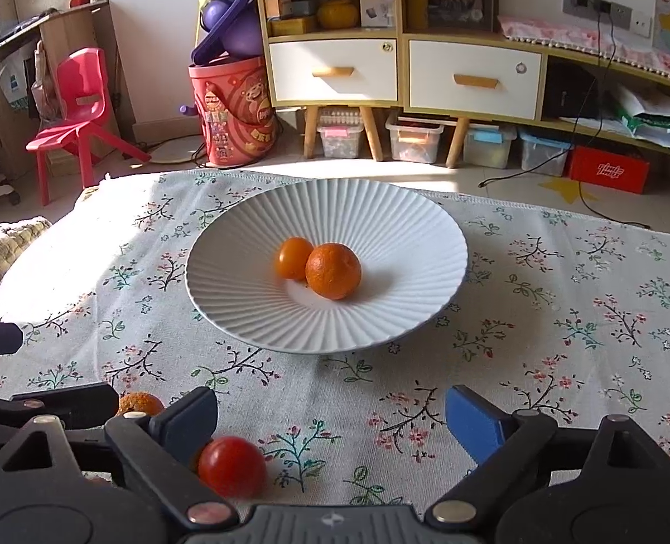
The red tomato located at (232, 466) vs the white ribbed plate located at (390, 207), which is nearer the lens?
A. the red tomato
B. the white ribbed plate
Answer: A. the red tomato
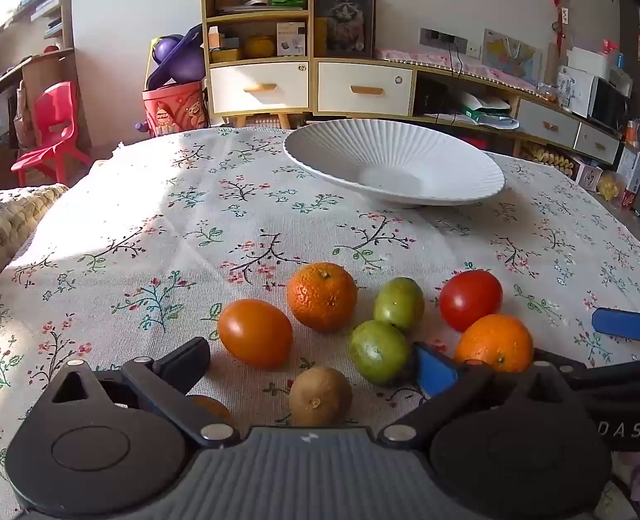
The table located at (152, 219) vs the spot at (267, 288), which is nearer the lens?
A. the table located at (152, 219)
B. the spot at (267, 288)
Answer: B. the spot at (267, 288)
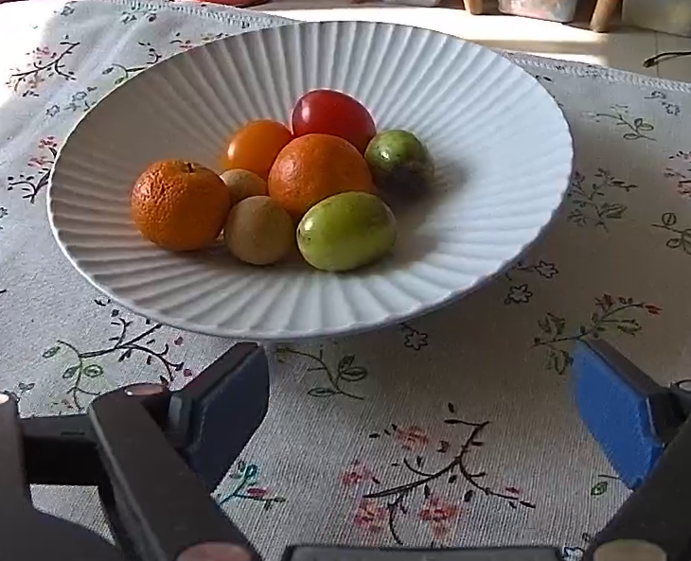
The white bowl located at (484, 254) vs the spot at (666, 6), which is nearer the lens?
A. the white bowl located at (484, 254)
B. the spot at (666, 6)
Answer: A. the white bowl located at (484, 254)
